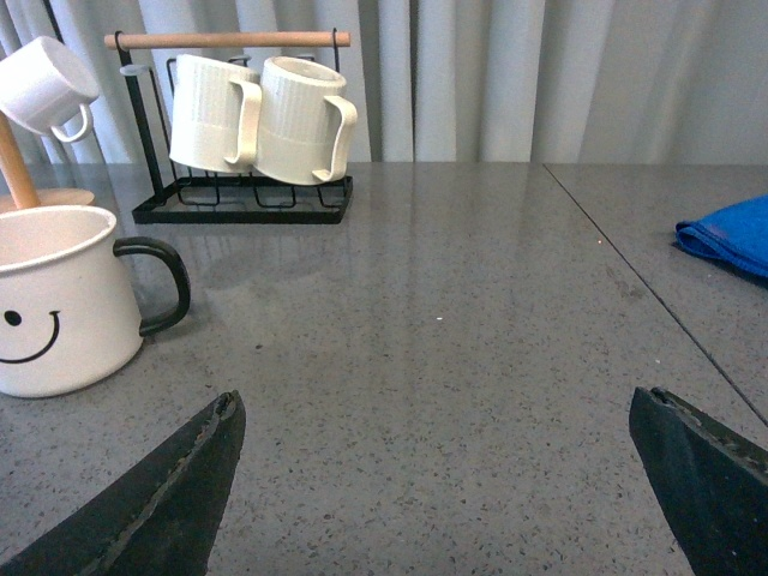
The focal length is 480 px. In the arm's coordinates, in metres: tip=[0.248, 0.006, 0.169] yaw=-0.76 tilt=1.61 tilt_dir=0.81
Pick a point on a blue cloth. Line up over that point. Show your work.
Blue cloth: at (730, 234)
Spot straight below the gripper: below the picture
Offset right in the picture ≈ 0.284 m
Offset up in the picture ≈ 0.301 m
Picture right, in the arm's axes = (cos(yaw), sin(yaw)) = (cos(-0.76), sin(-0.76)) = (0.725, -0.689)
Picture up, in the arm's axes = (-sin(yaw), cos(yaw)) = (0.689, 0.725)
Move = offset right * picture right + offset up * picture up = 0.284 * (0.725, -0.689) + 0.301 * (0.689, 0.725) = (0.413, 0.023) m
Goal = tip + move = (0.248, 0.006) + (0.413, 0.023) = (0.661, 0.029) m
Distance to move = sqrt(0.413^2 + 0.023^2) = 0.414 m
Lined up before the move (within 0.02 m)? 0.414 >= 0.02, so no
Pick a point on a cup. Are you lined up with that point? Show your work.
Cup: at (60, 301)
Spot straight below the gripper: below the picture
Offset right in the picture ≈ -0.177 m
Offset up in the picture ≈ 0.137 m
Picture right, in the arm's axes = (cos(yaw), sin(yaw)) = (cos(-0.76), sin(-0.76)) = (0.725, -0.689)
Picture up, in the arm's axes = (-sin(yaw), cos(yaw)) = (0.689, 0.725)
Move = offset right * picture right + offset up * picture up = -0.177 * (0.725, -0.689) + 0.137 * (0.689, 0.725) = (-0.034, 0.221) m
Goal = tip + move = (0.248, 0.006) + (-0.034, 0.221) = (0.214, 0.227) m
Distance to move = sqrt((-0.034)^2 + 0.221^2) = 0.224 m
Lined up (within 0.02 m)? 0.224 >= 0.02, so no
